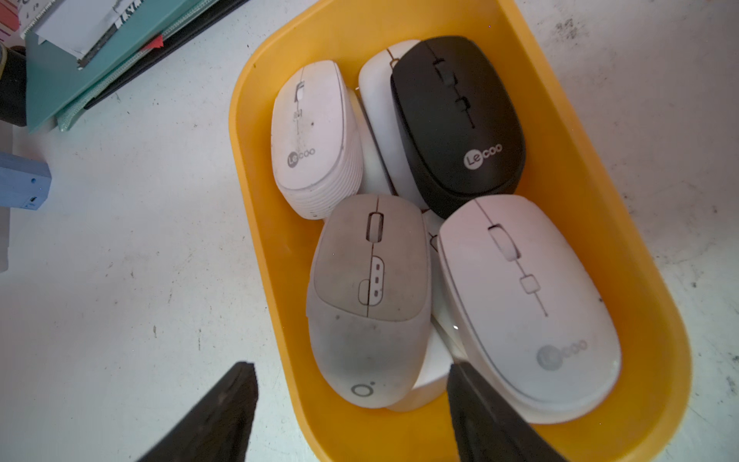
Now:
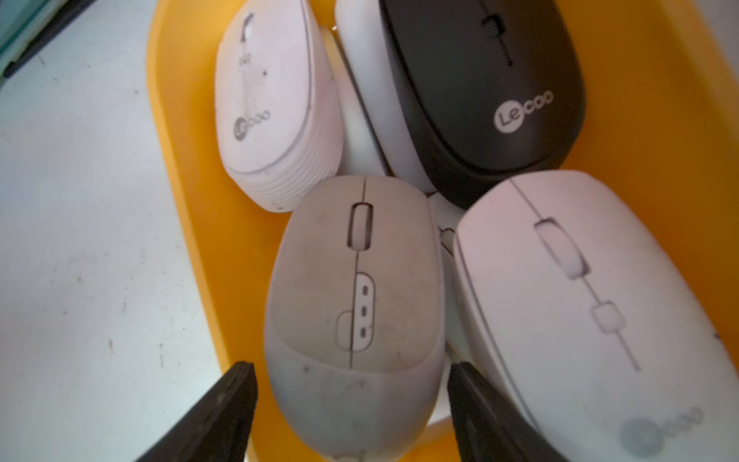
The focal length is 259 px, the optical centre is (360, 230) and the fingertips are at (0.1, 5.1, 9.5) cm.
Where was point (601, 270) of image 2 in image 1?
[528, 256]
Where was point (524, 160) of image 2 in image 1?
[485, 188]
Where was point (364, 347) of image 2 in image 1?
[376, 302]
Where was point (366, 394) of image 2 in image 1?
[377, 335]
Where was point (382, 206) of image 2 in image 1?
[389, 215]
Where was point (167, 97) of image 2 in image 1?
[242, 137]
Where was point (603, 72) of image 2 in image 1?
[533, 135]
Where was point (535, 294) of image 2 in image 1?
[490, 273]
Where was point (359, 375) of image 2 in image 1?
[372, 321]
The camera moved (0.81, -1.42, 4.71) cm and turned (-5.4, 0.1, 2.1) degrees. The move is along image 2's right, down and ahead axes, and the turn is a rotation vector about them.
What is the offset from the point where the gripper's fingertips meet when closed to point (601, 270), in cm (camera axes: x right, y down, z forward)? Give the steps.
Match in image 1: (528, 256)
Lens distortion: small
With the camera's turn undone = (528, 256) rotated by (5.4, -0.1, -2.1) degrees = (527, 225)
Disparity in x = 527 - 601 = -74 px
Pixels from centre = 527 - 360 = 167 px
Depth = (focal length * move right - pixels from centre * move ahead) / disparity = (259 * 0.81 - 167 * 4.71) / (-74) = (209.79 - 786.57) / (-74) = -576.78 / (-74) = 7.8 cm
Right of the camera = (x - centre x) * depth / focal length = (601 - 360) * 7.8 / 259 = 7.3 cm
Down from the camera = (y - centre y) * depth / focal length = (270 - 230) * 7.8 / 259 = 1.2 cm
Offset = (right, down, depth) - fingertips = (7.3, 1.2, 7.8) - (0.1, 5.1, 9.5) = (7.2, -3.9, -1.7) cm
Would the fingertips close on that exact spot? no
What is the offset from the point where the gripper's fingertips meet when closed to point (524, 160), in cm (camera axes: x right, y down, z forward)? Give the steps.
Match in image 1: (485, 188)
Lens distortion: small
With the camera's turn undone = (485, 188) rotated by (5.4, -0.1, -2.1) degrees = (485, 158)
Disparity in x = 485 - 524 = -39 px
Pixels from centre = 485 - 360 = 125 px
Depth = (focal length * move right - pixels from centre * move ahead) / disparity = (259 * 0.81 - 125 * 4.71) / (-39) = (209.79 - 588.75) / (-39) = -378.96 / (-39) = 9.7 cm
Right of the camera: about 6.2 cm
Down from the camera: about -2.4 cm
Offset = (right, down, depth) - fingertips = (6.2, -2.4, 9.7) - (0.1, 5.1, 9.5) = (6.1, -7.5, 0.2) cm
Would the fingertips close on that exact spot? no
